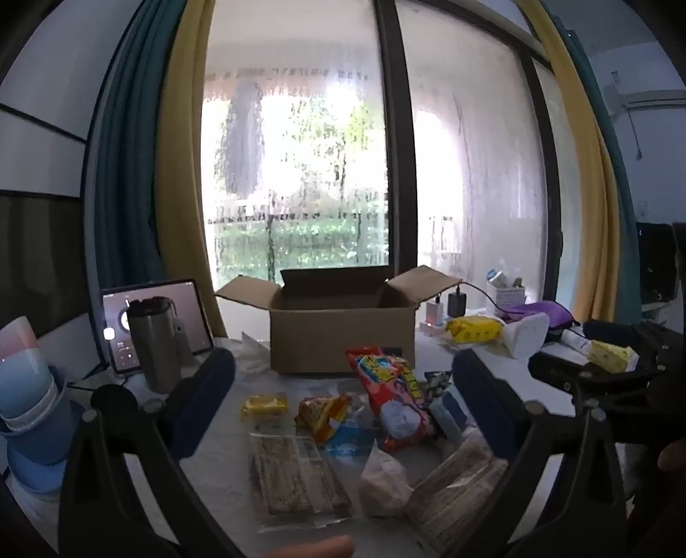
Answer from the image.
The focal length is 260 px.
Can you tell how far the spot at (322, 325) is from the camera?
44.5 cm, roughly.

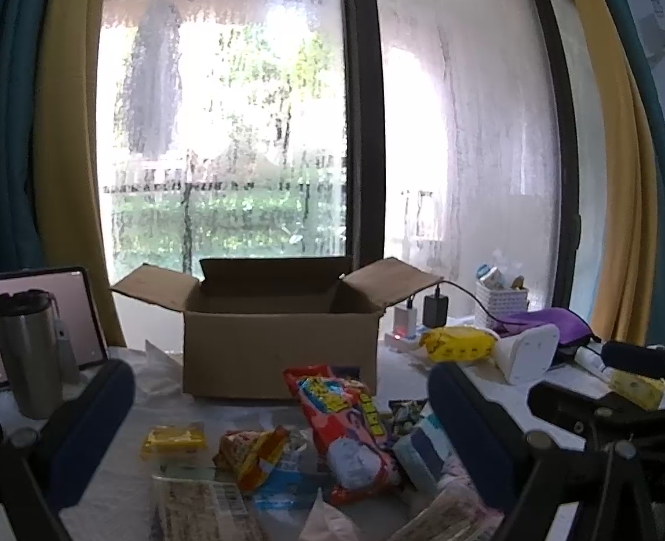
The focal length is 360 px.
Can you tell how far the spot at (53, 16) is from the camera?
32.8 cm, roughly.

